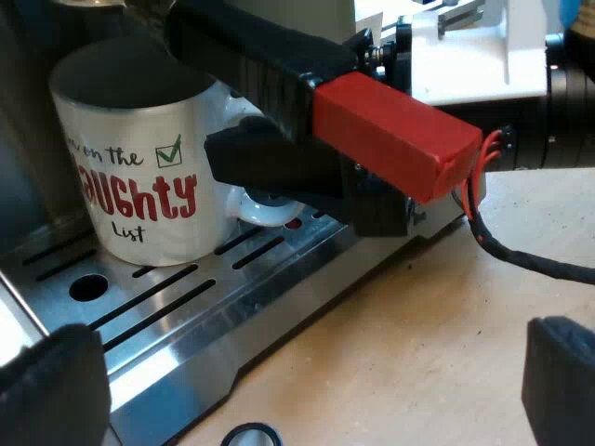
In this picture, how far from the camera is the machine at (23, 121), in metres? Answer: 0.282m.
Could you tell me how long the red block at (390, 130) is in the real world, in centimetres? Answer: 4.8cm.
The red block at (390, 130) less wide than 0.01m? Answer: No.
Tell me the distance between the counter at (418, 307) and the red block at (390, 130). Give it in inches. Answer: 9.0in.
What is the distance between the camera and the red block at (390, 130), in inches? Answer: 5.8in.
